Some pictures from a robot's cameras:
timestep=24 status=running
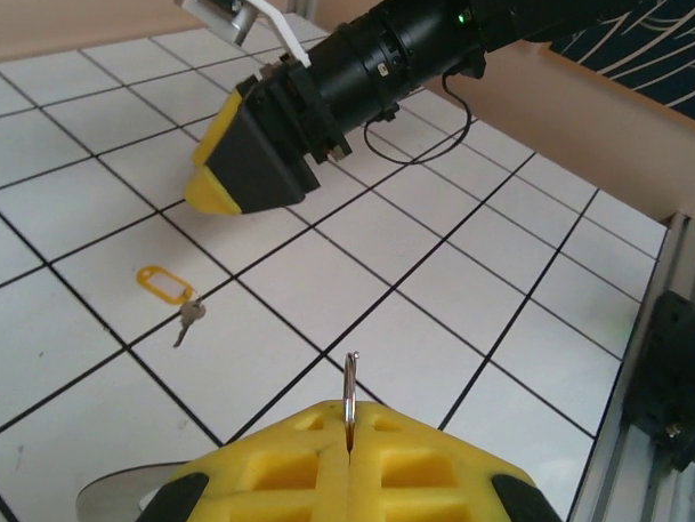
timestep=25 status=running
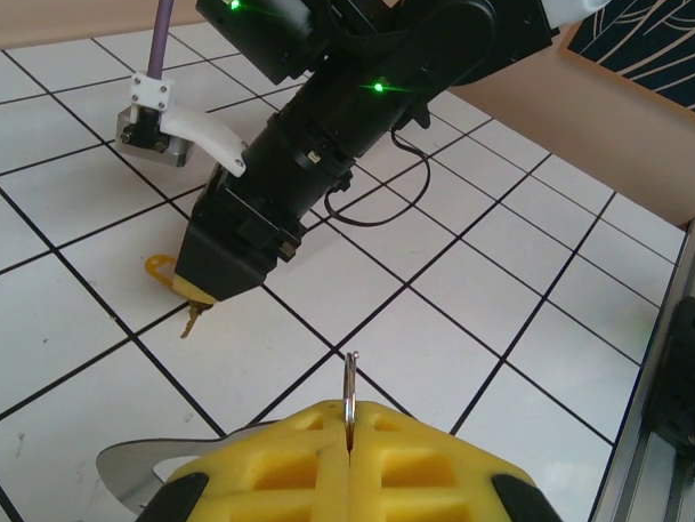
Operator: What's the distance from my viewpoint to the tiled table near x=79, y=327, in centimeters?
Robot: Estimated at 29.7 centimeters.
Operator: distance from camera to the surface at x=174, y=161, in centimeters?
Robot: Looks like 26.9 centimeters.
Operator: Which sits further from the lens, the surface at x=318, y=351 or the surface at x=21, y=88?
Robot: Looks like the surface at x=21, y=88.
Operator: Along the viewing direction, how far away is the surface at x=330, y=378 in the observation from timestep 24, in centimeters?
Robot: It's about 33.3 centimeters away.
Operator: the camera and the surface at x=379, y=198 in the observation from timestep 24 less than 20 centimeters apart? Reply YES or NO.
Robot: NO
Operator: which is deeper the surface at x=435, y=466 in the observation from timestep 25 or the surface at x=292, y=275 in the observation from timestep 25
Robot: Looks like the surface at x=292, y=275 in the observation from timestep 25.
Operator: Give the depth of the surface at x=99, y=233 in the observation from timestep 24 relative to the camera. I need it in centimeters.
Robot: Roughly 37.2 centimeters from the viewpoint.
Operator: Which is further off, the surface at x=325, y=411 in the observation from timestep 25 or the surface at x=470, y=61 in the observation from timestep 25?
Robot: The surface at x=470, y=61 in the observation from timestep 25 is further.
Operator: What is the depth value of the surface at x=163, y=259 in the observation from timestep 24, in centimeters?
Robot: Estimated at 37.0 centimeters.
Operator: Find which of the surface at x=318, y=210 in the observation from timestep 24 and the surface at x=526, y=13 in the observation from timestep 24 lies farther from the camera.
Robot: The surface at x=318, y=210 in the observation from timestep 24 is further.
